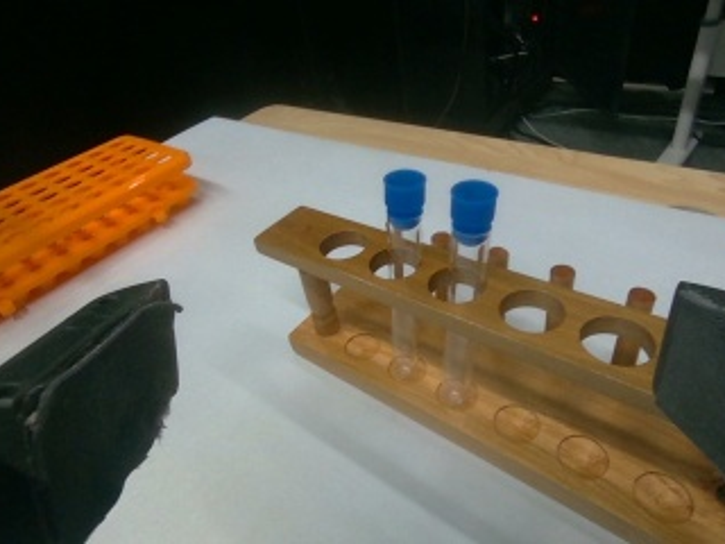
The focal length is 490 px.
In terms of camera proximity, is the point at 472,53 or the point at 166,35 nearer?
the point at 166,35

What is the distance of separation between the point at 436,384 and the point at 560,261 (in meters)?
0.135

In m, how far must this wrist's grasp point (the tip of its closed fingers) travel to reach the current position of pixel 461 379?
0.123

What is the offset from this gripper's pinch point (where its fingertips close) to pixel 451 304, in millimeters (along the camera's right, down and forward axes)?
(24, 6, 72)

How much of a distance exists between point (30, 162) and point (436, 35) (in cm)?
112.9

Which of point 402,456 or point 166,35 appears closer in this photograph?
point 402,456

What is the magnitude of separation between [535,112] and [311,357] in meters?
1.973

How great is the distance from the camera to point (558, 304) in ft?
0.584

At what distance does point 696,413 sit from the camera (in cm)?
8.0

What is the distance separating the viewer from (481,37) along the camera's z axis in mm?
1481

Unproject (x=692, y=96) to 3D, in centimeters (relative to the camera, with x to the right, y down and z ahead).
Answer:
(95.6, -50.9, 141.4)

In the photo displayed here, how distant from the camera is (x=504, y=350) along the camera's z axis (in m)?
0.173

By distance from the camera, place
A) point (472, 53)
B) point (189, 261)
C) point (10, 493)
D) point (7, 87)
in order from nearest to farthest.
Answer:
point (10, 493) → point (189, 261) → point (7, 87) → point (472, 53)

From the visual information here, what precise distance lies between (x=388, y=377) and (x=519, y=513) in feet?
0.279

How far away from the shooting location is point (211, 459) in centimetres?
24.9

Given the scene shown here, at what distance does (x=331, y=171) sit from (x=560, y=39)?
1.832 metres

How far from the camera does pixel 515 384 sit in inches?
9.29

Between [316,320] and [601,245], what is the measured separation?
196mm

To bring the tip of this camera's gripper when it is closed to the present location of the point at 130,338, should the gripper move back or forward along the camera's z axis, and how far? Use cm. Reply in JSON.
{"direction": "back", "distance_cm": 4.7}

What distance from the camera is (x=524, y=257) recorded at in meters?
0.330

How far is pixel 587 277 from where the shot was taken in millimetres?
305

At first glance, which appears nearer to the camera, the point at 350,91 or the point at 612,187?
the point at 612,187

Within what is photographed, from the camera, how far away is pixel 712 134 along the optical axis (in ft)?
5.299

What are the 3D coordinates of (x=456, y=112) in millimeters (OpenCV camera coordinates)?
(307, -522, 1605)

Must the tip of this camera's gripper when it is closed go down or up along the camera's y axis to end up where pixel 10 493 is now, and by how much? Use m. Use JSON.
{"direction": "down", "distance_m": 0.017}

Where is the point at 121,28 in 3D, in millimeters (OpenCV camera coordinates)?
(-538, -543, 1091)

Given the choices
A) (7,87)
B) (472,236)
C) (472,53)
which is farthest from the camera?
(472,53)
